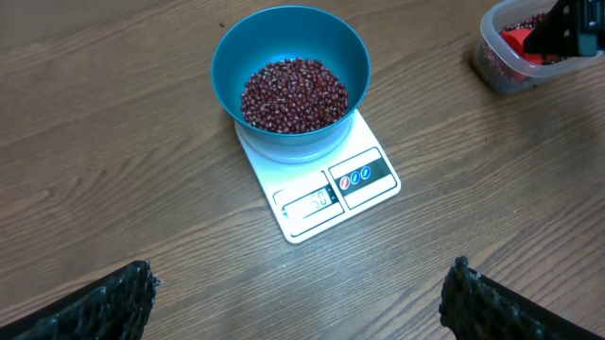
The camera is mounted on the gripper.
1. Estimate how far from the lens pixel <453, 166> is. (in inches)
15.5 inches
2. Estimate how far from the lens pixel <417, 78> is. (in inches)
17.4 inches
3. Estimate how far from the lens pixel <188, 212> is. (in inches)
14.6 inches
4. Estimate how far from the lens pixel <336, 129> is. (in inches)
13.1 inches
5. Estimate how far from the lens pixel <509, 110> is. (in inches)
16.7 inches
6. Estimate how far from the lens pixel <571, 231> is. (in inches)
14.3 inches
